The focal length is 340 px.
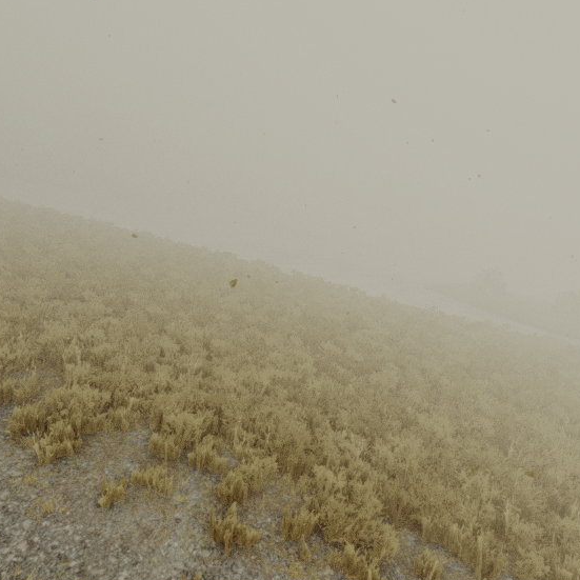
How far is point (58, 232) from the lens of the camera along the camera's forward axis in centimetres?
1772

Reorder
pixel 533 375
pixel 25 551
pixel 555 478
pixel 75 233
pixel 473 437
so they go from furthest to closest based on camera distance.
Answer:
pixel 75 233 > pixel 533 375 > pixel 473 437 > pixel 555 478 > pixel 25 551

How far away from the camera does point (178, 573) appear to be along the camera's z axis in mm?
3199

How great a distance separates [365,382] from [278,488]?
12.8 feet

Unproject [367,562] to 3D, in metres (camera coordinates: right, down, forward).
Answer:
(0.89, 3.16, 3.80)

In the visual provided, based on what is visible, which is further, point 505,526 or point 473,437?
point 473,437

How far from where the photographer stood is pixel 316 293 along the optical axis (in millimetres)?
16155

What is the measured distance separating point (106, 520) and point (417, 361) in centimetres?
881

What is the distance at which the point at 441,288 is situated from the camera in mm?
32457

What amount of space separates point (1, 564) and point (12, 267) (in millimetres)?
10275

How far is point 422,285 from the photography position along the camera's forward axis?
105 feet

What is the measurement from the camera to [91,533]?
11.0ft

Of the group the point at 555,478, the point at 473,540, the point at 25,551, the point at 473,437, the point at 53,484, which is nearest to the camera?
the point at 25,551

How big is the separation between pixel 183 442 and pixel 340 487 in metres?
2.33

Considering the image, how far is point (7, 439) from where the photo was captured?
4.27m

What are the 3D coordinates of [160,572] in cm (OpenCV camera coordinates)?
(-130, 282, 317)

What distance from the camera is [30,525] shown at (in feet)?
10.8

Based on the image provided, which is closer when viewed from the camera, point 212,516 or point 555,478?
point 212,516

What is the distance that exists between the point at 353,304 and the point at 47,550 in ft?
45.7

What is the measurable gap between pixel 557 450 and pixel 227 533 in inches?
279

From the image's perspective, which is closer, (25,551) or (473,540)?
(25,551)

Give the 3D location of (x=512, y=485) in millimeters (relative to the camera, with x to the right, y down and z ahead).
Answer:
(3683, 3276, 5654)

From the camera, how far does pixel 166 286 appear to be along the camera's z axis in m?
12.3
